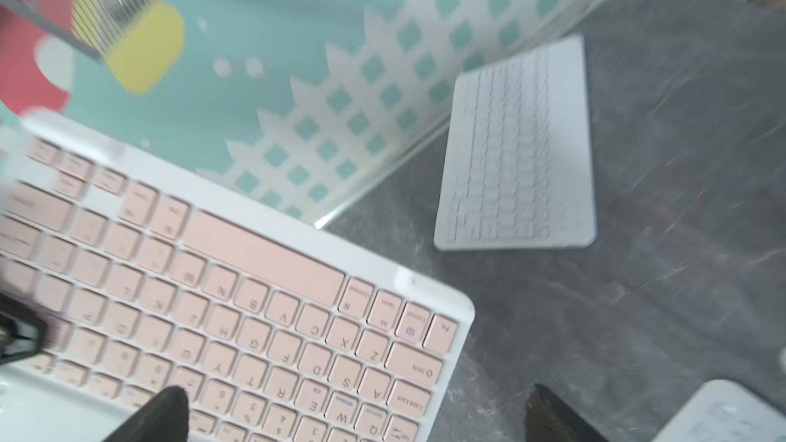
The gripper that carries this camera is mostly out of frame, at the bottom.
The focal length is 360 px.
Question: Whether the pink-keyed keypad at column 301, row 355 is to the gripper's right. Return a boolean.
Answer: False

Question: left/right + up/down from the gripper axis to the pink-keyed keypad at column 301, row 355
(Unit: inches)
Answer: 1.3 inches to the left, 2.9 inches down

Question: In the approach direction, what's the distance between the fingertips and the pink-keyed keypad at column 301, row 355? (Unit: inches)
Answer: Approx. 3.4 inches

